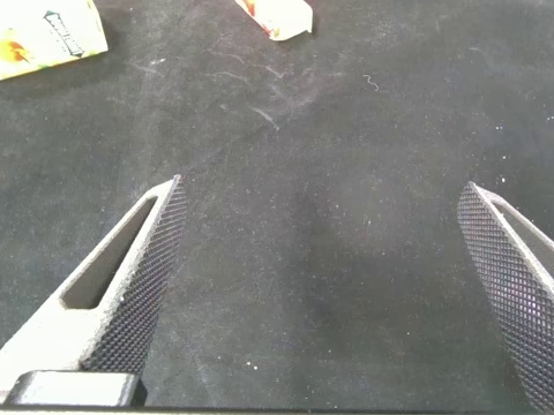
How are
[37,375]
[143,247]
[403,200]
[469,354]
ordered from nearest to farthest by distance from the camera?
[37,375] → [143,247] → [469,354] → [403,200]

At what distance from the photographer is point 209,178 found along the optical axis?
0.726ft

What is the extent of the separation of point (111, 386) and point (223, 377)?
12.5cm

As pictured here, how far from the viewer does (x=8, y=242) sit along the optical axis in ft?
0.688

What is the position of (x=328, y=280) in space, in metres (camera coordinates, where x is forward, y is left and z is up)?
(0.196, -0.027, -0.039)

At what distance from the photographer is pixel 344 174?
219 millimetres

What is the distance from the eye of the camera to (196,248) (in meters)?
0.205

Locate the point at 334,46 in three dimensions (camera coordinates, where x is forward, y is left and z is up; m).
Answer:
(0.256, -0.039, 0.111)

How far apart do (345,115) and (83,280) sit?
0.187m

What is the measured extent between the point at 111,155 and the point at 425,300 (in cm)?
19.7

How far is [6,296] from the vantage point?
0.198 meters

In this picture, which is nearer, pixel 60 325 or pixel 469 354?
pixel 60 325

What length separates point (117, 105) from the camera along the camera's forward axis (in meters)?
0.243

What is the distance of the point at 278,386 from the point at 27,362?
130 millimetres

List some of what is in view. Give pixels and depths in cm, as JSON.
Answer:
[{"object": "box", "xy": [25, 35], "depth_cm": 23.2}]

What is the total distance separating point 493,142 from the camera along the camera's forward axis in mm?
225

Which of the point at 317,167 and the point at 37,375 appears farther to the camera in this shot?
the point at 317,167

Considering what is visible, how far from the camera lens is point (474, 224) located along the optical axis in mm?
115
